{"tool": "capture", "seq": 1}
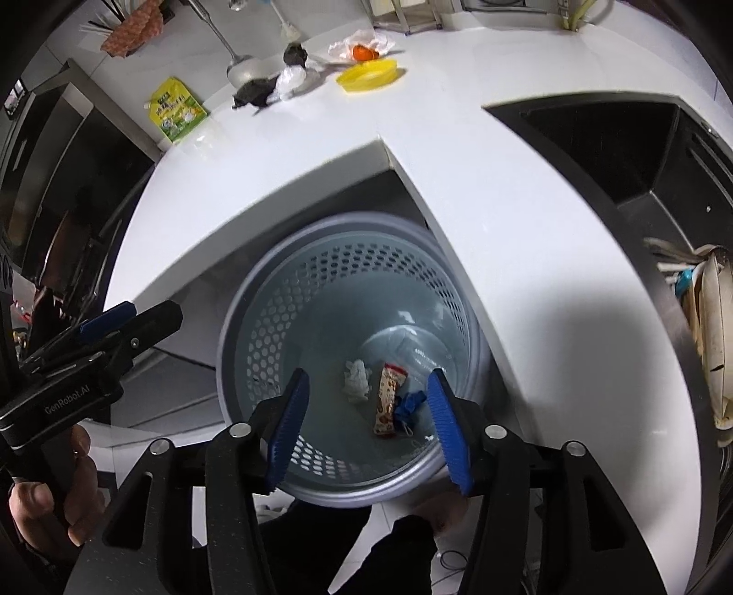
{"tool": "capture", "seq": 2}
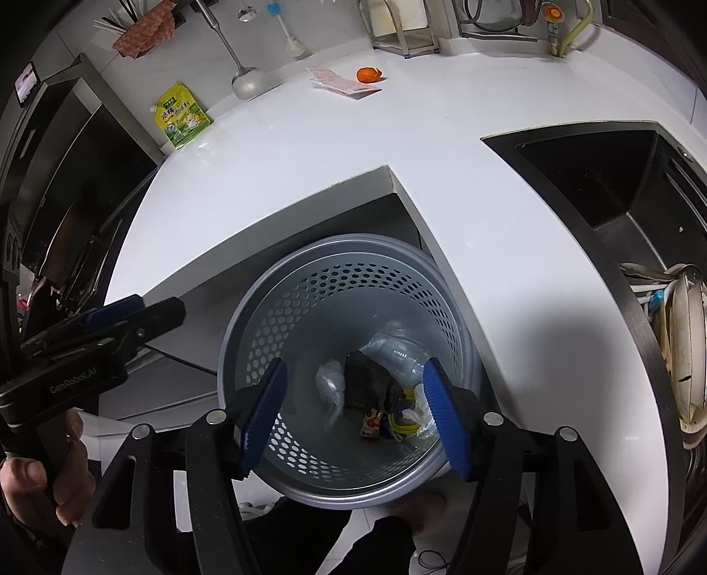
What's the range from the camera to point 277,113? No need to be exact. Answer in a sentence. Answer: The depth at point 277,113 is 38 cm.
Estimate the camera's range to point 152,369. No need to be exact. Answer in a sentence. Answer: The z-distance from the camera to point 152,369 is 47 cm.
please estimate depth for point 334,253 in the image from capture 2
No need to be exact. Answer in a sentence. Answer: The distance from the camera to point 334,253 in the image from capture 2 is 29 cm.
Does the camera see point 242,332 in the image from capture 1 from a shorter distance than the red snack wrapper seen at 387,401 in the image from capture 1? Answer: yes
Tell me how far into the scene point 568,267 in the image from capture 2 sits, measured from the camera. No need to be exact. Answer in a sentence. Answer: The estimated depth of point 568,267 in the image from capture 2 from the camera is 13 cm.
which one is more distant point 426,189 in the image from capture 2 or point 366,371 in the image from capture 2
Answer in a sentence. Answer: Comparing point 426,189 in the image from capture 2 with point 366,371 in the image from capture 2, the object at greater depth is point 366,371 in the image from capture 2.
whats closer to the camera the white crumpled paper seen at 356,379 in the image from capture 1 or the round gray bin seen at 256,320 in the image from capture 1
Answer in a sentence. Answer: Weighing the white crumpled paper seen at 356,379 in the image from capture 1 against the round gray bin seen at 256,320 in the image from capture 1 for camera distance, the nearer is the round gray bin.
